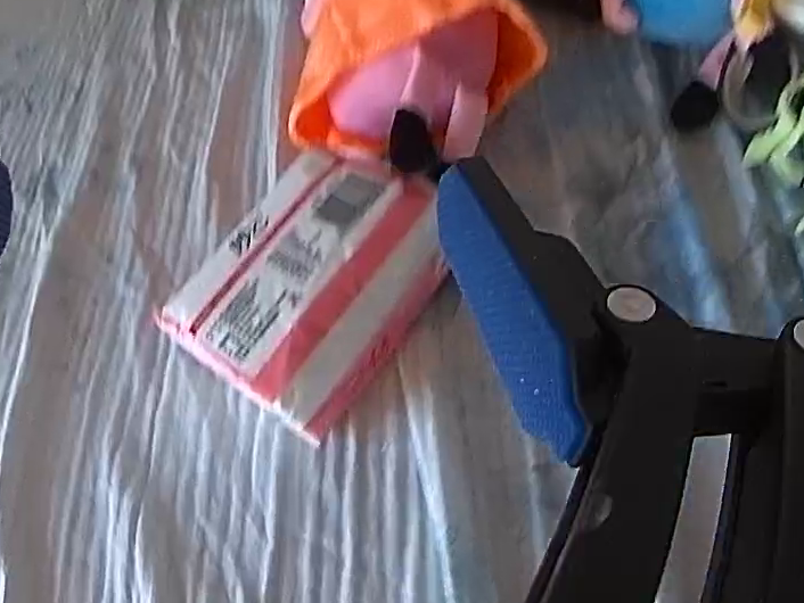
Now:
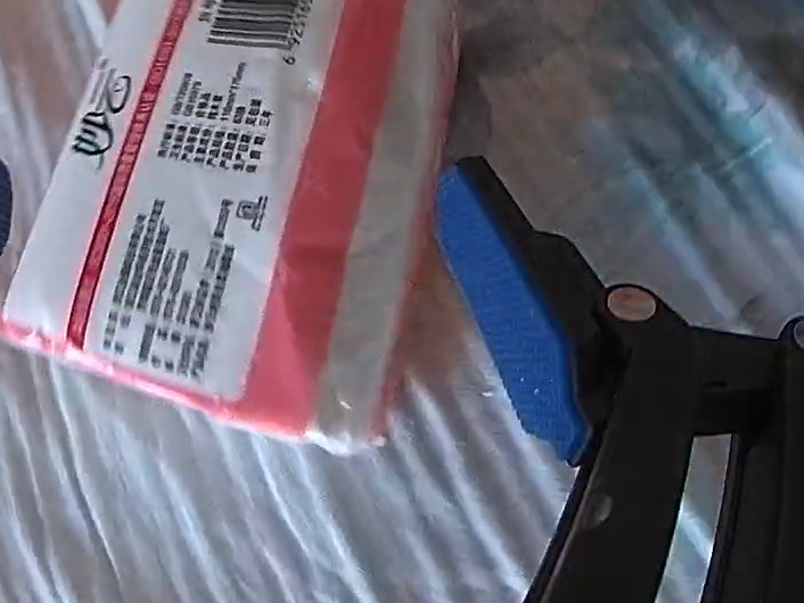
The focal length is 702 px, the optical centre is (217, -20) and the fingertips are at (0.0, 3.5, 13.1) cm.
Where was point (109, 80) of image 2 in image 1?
[258, 216]
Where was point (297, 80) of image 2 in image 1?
[340, 249]
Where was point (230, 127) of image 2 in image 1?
[302, 259]
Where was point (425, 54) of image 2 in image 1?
[410, 259]
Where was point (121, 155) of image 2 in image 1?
[250, 253]
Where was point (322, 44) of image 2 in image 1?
[359, 236]
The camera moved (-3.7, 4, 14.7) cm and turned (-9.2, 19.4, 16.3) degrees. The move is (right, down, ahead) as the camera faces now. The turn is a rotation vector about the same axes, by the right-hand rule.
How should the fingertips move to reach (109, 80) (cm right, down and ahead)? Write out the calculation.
Same point in image 1: (258, 216)
Lens distortion: too large to triangulate
Depth by eye ≈ 15.5 cm
Right of the camera = (x - centre x) · depth / focal length = (109 - 217) · 15.5 / 702 = -2.4 cm
Down from the camera = (y - centre y) · depth / focal length = (80 - (-20)) · 15.5 / 702 = 2.2 cm
Offset = (right, down, depth) - fingertips = (-2.4, 2.2, 15.5) - (0.0, 3.5, 13.1) = (-2.4, -1.3, 2.4) cm
Between the fingers? no
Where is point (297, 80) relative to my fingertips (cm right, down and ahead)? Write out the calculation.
Same point in image 1: (340, 249)
Lens distortion: too large to triangulate
Depth by eye ≈ 13.9 cm
Right of the camera = (x - centre x) · depth / focal length = (297 - 217) · 13.9 / 702 = 1.6 cm
Down from the camera = (y - centre y) · depth / focal length = (80 - (-20)) · 13.9 / 702 = 2.0 cm
Offset = (right, down, depth) - fingertips = (1.6, 2.0, 13.9) - (0.0, 3.5, 13.1) = (1.6, -1.5, 0.8) cm
Between the fingers? maybe
